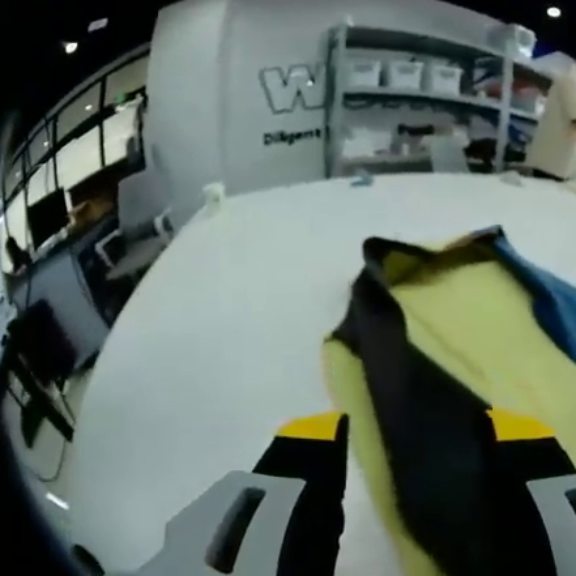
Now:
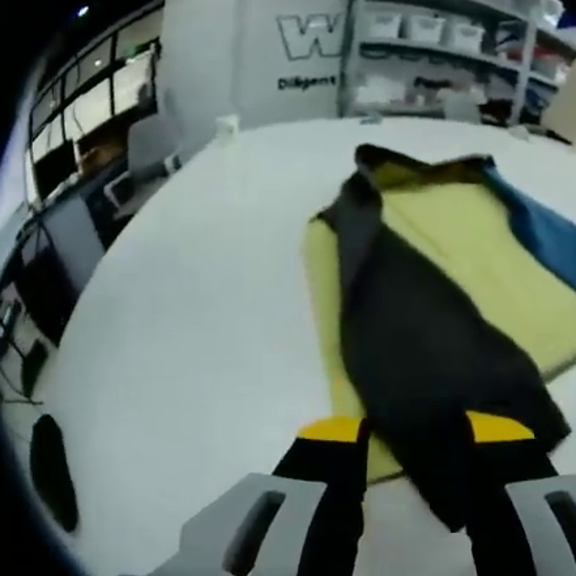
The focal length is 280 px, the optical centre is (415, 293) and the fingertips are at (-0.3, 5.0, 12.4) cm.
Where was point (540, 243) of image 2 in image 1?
[570, 336]
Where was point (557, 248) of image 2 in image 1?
out of view
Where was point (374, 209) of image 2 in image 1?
[395, 322]
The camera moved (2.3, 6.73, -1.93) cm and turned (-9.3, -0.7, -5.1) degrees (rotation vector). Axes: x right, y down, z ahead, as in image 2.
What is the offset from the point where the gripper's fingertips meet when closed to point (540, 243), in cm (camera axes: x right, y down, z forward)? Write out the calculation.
In image 1: (570, 336)
Lens distortion: too large to triangulate
Depth ≈ 27.0 cm
Right of the camera ≈ 13.1 cm
Down from the camera ≈ -5.2 cm
Offset = (right, down, depth) - fingertips = (13.1, -5.2, 27.0) - (-0.3, 5.0, 12.4) = (13.4, -10.2, 14.6) cm
Between the fingers? no
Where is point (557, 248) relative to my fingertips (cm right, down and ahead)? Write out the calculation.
In image 1: out of view, so can't triangulate
Depth ≈ 27.0 cm
Right of the camera ≈ 15.2 cm
Down from the camera ≈ -4.8 cm
Offset = (right, down, depth) - fingertips = (15.2, -4.8, 27.0) - (-0.3, 5.0, 12.4) = (15.5, -9.8, 14.6) cm
Between the fingers? no
